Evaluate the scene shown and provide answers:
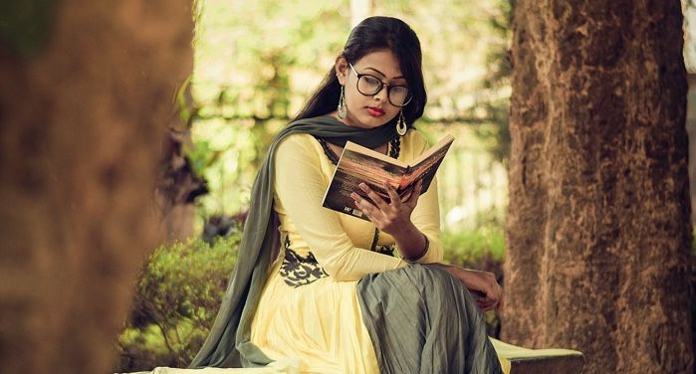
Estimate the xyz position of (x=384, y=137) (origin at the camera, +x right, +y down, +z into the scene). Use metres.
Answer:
(0.12, -0.16, 5.25)

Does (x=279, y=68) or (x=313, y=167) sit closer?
(x=313, y=167)

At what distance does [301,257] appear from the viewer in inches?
201

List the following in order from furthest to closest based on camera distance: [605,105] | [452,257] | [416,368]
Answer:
[452,257] > [605,105] > [416,368]

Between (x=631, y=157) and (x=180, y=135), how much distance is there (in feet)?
9.61

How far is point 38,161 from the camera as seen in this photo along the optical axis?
75cm

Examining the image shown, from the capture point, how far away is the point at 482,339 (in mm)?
4713

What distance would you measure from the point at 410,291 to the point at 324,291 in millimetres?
343

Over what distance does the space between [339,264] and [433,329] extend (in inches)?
15.1

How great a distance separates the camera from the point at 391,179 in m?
4.56

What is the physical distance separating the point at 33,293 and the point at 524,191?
6754 millimetres

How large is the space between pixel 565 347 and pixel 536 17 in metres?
1.45

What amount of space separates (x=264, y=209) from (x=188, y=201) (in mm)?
3846

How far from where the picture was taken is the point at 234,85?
1866 cm

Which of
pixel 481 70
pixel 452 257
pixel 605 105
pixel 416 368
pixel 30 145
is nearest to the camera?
pixel 30 145

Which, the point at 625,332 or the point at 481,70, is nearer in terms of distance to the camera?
the point at 625,332

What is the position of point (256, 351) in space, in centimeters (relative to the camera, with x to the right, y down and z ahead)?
(-28, 50, 494)

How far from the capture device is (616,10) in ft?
22.2

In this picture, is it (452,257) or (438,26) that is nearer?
(452,257)

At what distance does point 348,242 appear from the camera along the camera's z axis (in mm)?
4850

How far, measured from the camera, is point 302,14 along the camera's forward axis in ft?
74.7

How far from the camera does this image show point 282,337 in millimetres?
4918

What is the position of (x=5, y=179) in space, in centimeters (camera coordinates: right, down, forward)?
(-16, 0, 74)
